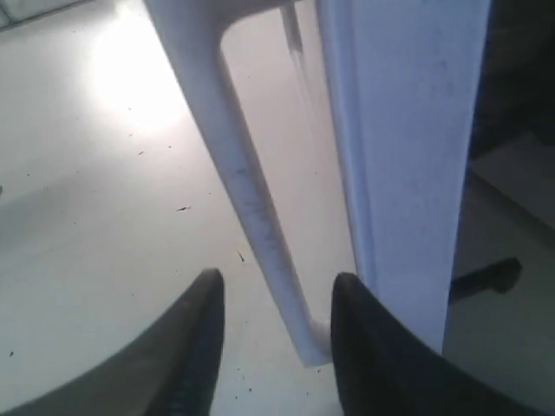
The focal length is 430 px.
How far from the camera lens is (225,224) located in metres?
0.36

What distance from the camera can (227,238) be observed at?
343 millimetres

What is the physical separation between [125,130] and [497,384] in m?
0.44

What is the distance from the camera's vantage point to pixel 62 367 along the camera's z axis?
0.29m

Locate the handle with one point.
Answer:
[248,199]

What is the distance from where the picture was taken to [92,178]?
1.464 feet

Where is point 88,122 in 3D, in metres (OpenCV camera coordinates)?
(-0.233, -0.083, 0.532)

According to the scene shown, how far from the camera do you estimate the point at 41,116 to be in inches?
22.28

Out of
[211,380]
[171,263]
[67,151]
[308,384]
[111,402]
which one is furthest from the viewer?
[67,151]

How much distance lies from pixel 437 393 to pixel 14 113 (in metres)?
0.66

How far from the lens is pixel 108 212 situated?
40.2cm

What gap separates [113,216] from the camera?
0.40 meters

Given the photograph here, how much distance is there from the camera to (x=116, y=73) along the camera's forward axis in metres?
0.62

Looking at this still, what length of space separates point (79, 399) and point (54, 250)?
363 millimetres

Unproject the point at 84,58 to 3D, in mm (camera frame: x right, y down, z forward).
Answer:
(-301, -206, 677)

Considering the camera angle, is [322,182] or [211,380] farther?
[322,182]

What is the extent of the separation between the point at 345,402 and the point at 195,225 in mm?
276

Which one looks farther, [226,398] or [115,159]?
[115,159]
